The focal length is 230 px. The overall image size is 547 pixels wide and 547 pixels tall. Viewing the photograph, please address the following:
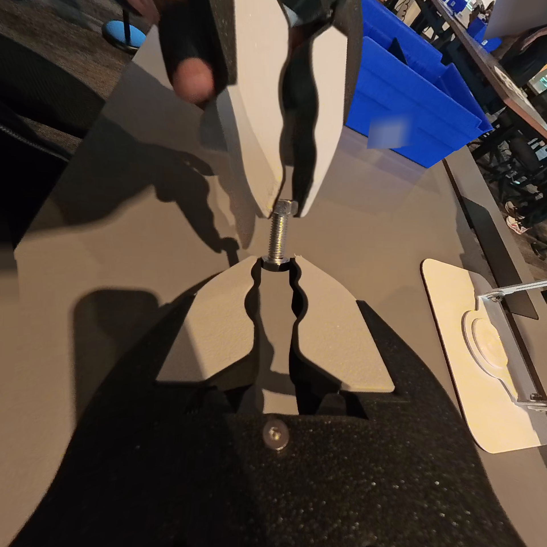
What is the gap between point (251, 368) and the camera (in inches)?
3.00

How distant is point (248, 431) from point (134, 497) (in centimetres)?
2.2

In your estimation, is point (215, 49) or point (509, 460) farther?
point (509, 460)

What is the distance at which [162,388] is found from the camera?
6.2cm

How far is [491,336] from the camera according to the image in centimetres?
30.1

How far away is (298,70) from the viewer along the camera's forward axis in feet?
0.379

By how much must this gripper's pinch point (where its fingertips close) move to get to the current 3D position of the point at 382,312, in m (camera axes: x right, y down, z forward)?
(0.120, 0.051, 0.109)

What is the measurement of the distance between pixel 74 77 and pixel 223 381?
0.416 m

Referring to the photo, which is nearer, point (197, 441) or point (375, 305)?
point (197, 441)

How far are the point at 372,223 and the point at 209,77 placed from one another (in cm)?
27.2

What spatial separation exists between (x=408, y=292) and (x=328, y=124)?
0.236 m

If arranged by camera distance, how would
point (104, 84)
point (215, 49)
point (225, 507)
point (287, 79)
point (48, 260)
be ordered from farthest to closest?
point (104, 84) → point (48, 260) → point (287, 79) → point (215, 49) → point (225, 507)

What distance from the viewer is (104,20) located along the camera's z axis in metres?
1.340

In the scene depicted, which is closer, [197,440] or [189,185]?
[197,440]

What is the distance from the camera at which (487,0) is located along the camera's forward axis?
314.9 cm

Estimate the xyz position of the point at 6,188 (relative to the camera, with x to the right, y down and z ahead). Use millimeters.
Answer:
(-184, -59, 159)

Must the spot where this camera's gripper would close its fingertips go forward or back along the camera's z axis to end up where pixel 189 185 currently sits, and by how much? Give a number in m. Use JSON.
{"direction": "forward", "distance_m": 0.069}

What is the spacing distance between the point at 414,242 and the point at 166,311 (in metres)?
0.338

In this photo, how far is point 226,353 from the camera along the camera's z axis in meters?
0.071

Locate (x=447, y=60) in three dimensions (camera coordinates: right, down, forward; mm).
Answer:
(1625, -1981, 2138)

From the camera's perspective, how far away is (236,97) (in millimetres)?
91

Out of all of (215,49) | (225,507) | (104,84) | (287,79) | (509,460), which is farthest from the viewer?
(104,84)

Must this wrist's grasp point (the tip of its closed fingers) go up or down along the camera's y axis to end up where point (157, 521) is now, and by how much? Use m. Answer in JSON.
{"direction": "down", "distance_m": 0.050}

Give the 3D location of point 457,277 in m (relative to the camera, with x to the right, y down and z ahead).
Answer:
(0.273, 0.007, 0.340)

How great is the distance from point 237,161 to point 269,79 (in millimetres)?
35

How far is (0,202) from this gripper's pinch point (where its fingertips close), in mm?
187

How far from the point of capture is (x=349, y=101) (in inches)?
5.09
